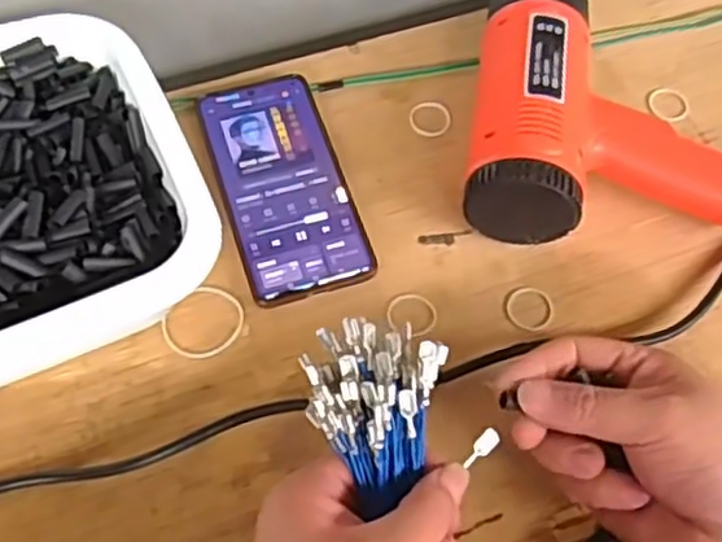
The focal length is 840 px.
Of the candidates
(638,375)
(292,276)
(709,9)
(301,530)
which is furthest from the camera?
(709,9)

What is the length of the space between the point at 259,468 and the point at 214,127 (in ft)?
0.752

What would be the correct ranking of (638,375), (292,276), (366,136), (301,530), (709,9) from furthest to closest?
(709,9) > (366,136) > (292,276) > (638,375) > (301,530)

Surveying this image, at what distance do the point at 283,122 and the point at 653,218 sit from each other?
254 mm

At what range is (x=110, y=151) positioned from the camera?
480 mm

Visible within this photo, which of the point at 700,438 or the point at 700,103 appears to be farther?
the point at 700,103

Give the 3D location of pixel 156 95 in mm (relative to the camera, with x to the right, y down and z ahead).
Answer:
(-117, -101, 485)

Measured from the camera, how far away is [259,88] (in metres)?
0.572

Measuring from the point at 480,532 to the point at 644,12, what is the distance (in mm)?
433

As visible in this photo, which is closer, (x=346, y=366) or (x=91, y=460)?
(x=346, y=366)

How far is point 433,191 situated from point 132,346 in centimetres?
21.3

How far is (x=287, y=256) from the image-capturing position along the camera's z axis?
1.679 ft

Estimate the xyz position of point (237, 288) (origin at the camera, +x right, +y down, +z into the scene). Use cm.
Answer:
(-7.4, 1.0, 50.5)

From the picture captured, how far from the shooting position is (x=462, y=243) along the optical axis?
52.9 cm

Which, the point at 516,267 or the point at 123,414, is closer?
the point at 123,414

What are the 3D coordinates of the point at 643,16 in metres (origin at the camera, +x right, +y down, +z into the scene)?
(0.223, -0.201, 0.652)

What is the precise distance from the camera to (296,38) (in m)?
0.676

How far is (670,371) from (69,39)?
39.6 cm

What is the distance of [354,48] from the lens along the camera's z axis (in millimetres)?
609

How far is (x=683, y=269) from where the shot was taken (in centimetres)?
51.9

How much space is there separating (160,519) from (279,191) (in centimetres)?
21.0

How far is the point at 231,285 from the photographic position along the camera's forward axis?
0.506 m

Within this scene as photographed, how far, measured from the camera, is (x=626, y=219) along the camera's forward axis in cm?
54.1
